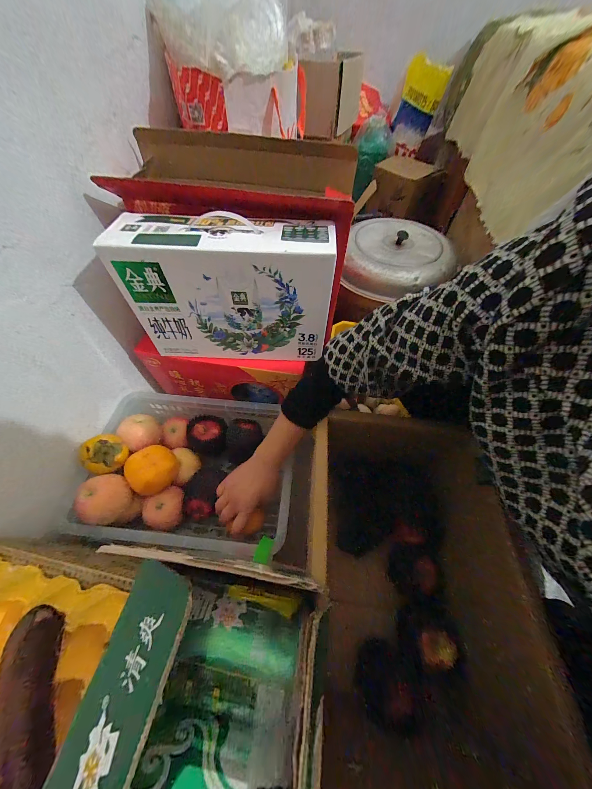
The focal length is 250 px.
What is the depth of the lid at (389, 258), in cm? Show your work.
Edges: (344, 261), (456, 260)
True size: about 29.4 cm
Size in the image = sqrt((456 - 344)^2 + (261 - 260)^2) = 112 px
Distance = focal length * true size / size in the image = 250 * 29.4 / 112 = 65.6 cm
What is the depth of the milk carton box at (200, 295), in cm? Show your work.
Edges: (95, 251), (336, 259)
True size: about 42.1 cm
Size in the image = sqrt((336 - 95)^2 + (259 - 251)^2) = 241 px
Distance = focal length * true size / size in the image = 250 * 42.1 / 241 = 43.7 cm
